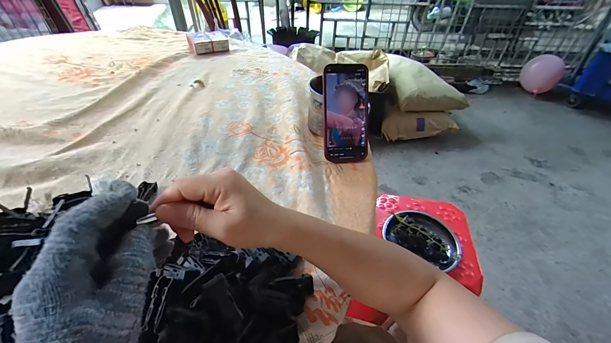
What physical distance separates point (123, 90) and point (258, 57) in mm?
366

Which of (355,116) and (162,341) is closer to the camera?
(162,341)

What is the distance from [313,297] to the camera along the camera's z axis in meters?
0.31

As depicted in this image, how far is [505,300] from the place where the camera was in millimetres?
1128

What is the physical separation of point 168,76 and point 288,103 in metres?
0.33

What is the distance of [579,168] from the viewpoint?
191.4 cm

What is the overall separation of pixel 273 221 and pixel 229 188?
0.153ft

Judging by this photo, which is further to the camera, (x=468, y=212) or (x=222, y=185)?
(x=468, y=212)

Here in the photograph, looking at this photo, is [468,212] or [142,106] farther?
[468,212]

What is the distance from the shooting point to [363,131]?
0.48 m

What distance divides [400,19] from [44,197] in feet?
9.28

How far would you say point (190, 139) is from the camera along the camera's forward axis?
0.51 m

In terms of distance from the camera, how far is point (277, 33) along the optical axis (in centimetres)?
237.6

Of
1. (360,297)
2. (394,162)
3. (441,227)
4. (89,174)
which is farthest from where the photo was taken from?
(394,162)

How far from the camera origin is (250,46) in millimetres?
870

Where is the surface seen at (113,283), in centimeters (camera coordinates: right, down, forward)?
(-12.0, 7.1, 17.4)

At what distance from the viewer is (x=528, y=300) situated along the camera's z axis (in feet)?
3.78

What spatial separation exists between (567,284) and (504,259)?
0.25 metres

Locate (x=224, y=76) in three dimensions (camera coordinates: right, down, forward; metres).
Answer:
(-0.207, -0.243, 0.710)

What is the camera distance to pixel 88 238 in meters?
0.18

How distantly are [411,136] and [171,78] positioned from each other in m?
1.65

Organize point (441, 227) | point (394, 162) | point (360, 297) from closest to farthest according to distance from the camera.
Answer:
point (360, 297), point (441, 227), point (394, 162)

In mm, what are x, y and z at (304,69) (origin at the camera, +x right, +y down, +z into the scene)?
(-2, -283, 767)
